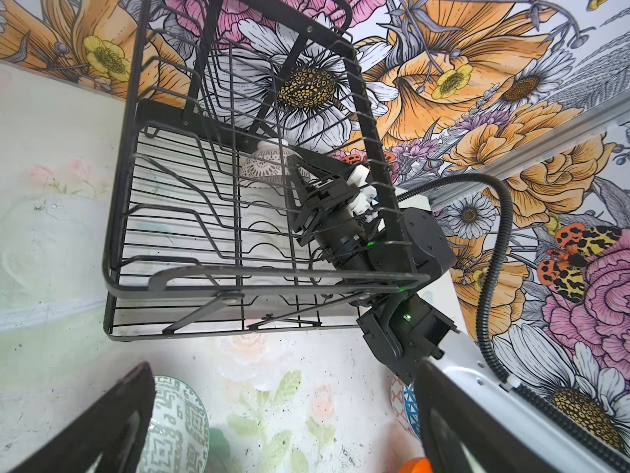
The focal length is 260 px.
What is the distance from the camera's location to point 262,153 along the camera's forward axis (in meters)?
0.37

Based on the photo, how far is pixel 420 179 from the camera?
0.77 m

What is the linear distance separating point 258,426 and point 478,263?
0.68 m

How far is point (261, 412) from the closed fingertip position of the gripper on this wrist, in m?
0.31

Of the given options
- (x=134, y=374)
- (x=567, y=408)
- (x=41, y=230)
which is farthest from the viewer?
(x=567, y=408)

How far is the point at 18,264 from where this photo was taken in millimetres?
250

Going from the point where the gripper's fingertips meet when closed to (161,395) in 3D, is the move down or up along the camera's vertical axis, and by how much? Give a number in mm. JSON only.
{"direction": "down", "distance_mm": 111}

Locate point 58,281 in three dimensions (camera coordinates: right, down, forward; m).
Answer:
(-0.284, 0.047, 0.266)

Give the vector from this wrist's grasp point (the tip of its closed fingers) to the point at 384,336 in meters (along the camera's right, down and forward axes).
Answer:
(0.082, 0.049, 0.195)

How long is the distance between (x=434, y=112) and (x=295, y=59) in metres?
0.34

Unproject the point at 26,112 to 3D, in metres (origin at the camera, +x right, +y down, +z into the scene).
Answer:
(-0.367, -0.147, 0.293)

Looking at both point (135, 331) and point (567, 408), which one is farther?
point (567, 408)

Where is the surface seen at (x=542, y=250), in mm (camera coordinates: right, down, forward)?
(510, 29, 666)

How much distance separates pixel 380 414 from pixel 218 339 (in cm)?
30.0

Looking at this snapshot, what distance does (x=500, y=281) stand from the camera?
2.376 ft

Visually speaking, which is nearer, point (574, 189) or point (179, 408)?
point (179, 408)

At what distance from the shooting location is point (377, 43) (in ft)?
1.28

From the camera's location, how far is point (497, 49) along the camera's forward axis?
43.7cm

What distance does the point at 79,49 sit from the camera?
319 millimetres

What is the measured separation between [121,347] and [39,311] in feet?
0.29

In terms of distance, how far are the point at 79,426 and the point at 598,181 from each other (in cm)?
84.4

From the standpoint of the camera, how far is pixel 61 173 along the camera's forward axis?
0.30 m

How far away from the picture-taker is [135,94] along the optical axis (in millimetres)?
135

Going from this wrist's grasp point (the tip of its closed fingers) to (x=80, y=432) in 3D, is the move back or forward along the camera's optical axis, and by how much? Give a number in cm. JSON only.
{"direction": "back", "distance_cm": 3.7}

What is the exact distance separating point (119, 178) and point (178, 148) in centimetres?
32.8

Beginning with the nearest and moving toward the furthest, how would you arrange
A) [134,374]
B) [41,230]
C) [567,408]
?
[134,374] < [41,230] < [567,408]

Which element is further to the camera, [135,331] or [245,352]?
[245,352]
